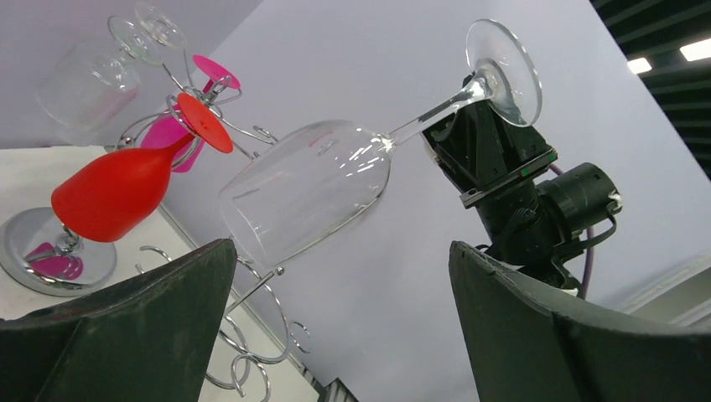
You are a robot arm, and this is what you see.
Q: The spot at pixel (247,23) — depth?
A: Maybe 74.1 centimeters.
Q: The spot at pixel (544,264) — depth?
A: Maybe 35.0 centimeters.
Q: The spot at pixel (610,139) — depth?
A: Maybe 74.9 centimeters.
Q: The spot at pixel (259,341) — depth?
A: Maybe 75.2 centimeters.
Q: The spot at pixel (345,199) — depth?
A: Maybe 19.5 centimeters.
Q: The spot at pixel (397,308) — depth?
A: Maybe 82.0 centimeters.
